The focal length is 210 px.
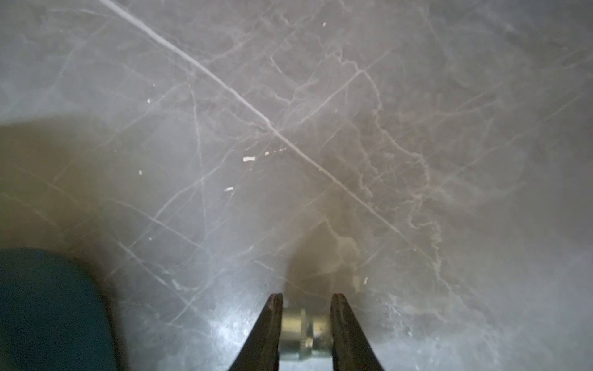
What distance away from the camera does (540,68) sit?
9.5 centimetres

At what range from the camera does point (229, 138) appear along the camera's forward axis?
10.6 cm

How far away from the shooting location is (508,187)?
9.7cm

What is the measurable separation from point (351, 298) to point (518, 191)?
91mm

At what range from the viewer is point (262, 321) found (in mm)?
76

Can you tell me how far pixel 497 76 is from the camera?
0.317 ft

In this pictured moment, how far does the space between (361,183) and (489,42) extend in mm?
84

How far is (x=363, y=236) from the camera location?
0.102 meters

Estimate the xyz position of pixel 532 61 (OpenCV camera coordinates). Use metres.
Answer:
(0.107, -0.054, 0.095)

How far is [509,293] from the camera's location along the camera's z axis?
3.86 inches

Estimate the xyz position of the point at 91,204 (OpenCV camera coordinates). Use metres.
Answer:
(-0.111, 0.009, 0.111)

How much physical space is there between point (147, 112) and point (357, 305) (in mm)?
141

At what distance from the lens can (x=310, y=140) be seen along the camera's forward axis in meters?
0.103

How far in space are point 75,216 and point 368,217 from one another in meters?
0.155

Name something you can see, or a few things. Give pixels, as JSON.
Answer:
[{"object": "box", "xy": [48, 304]}]
